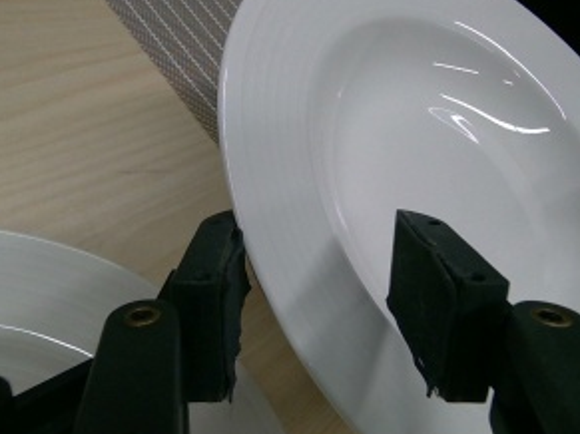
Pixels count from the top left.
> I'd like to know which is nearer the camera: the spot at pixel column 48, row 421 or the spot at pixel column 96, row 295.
the spot at pixel column 48, row 421
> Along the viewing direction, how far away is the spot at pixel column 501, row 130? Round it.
19 cm
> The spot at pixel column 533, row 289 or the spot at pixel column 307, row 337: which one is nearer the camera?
the spot at pixel column 307, row 337
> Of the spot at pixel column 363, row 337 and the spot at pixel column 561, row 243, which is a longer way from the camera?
the spot at pixel column 561, row 243
